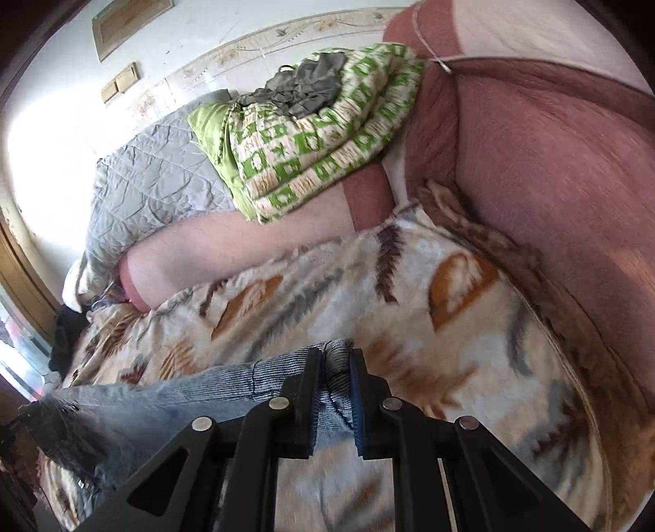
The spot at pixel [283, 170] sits 37.8 cm from the camera.
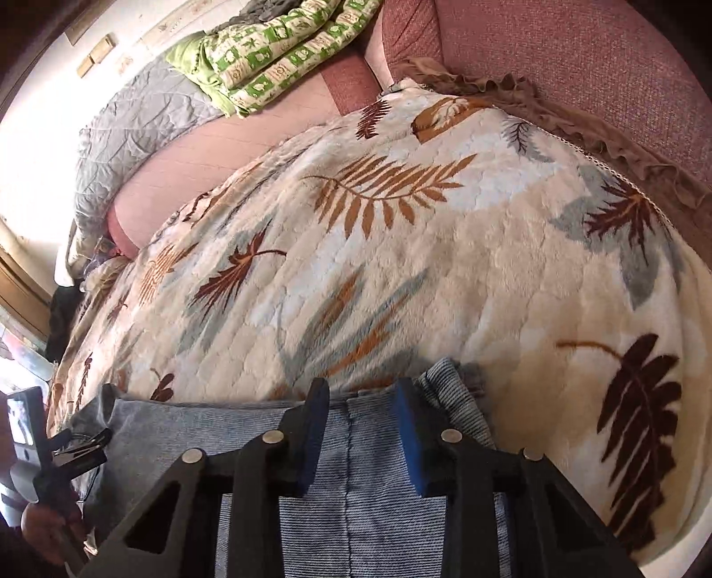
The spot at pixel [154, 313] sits 29.5 cm from the camera.
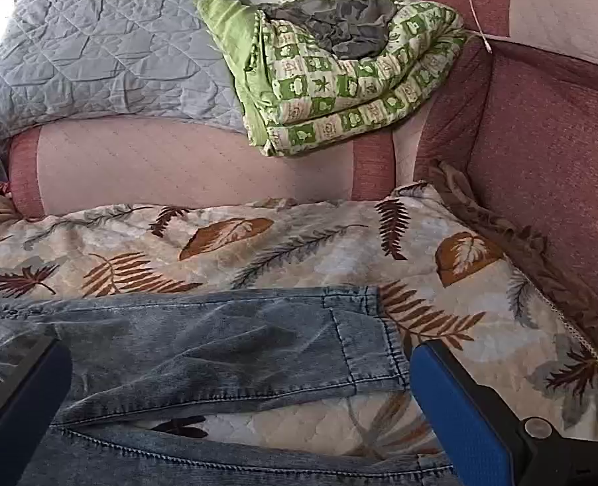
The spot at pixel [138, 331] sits 43.6 cm from the camera.
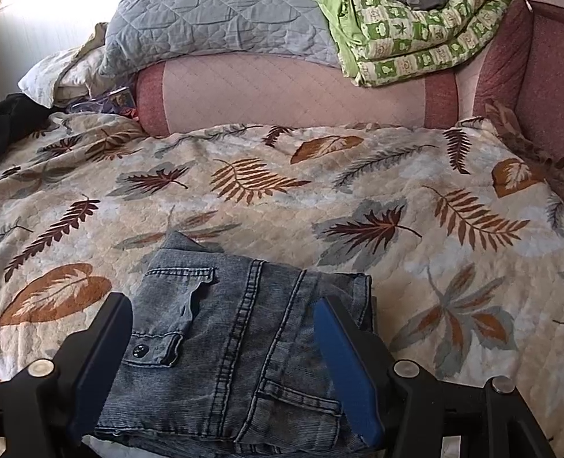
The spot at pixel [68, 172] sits 65.1 cm from the camera.
